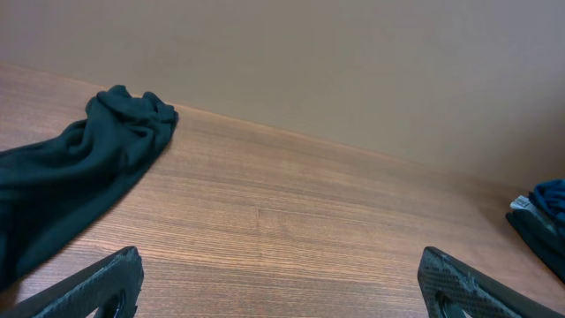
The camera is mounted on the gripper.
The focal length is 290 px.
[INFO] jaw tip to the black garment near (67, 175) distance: 28 cm.
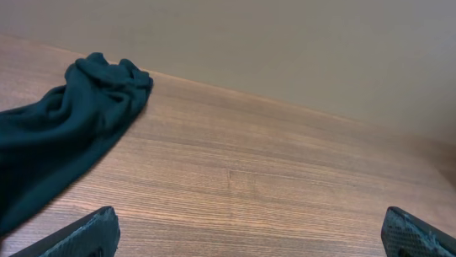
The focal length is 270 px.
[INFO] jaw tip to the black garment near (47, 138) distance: 28 cm.
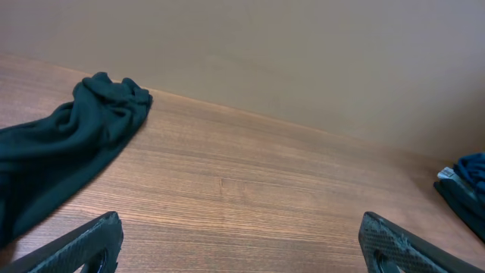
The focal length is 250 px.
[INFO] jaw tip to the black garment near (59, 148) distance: 28 cm.
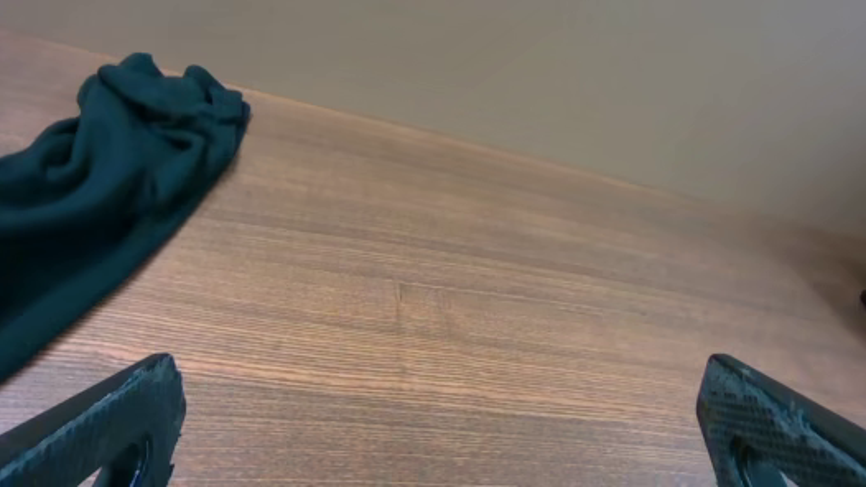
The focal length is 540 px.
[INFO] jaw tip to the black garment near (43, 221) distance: 28 cm.
